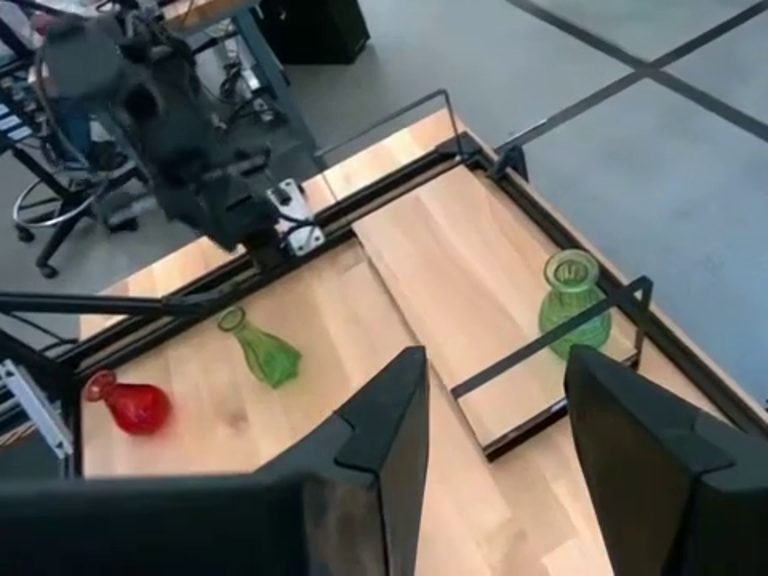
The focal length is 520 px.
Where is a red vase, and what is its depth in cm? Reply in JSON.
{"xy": [140, 407], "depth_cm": 67.7}
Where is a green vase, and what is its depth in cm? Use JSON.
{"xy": [271, 354], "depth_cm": 67.6}
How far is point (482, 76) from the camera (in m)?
2.621
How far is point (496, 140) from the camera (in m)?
2.284
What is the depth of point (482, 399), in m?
0.576
